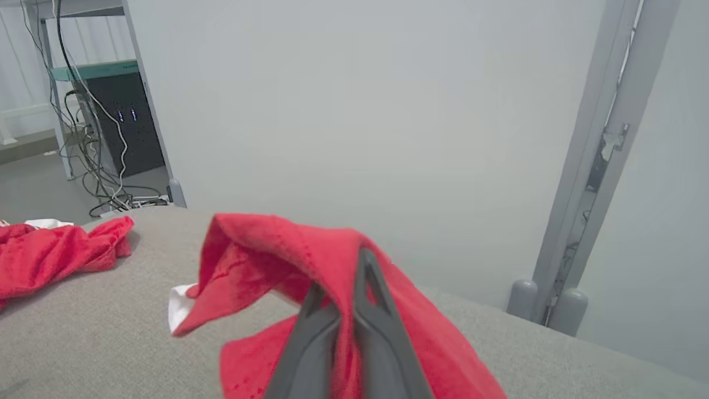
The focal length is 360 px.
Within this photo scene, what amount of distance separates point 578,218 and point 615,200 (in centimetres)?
5.4

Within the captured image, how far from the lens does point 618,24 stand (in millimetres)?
436

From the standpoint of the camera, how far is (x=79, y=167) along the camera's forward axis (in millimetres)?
1740

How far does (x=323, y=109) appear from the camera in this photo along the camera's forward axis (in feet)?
2.274

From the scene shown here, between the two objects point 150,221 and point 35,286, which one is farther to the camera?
point 150,221

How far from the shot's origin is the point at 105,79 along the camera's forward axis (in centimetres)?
143.6

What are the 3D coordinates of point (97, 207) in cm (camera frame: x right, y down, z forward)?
(-109.6, 3.1, 147.6)

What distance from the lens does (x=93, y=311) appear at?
1.093 feet

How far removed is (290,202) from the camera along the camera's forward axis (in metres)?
0.832

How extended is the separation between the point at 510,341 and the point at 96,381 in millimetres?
347

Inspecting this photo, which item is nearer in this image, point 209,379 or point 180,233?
point 209,379

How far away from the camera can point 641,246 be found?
1.635 ft

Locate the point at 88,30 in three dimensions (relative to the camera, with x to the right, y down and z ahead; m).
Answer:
(-1.581, -1.008, 2.112)

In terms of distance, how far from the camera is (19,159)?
190.9 cm

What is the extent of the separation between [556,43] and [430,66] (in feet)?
0.550

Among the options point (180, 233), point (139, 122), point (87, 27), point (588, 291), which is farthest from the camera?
point (87, 27)

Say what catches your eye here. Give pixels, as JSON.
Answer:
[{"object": "red cloth", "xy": [288, 243]}]

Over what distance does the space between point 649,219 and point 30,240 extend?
0.779 metres
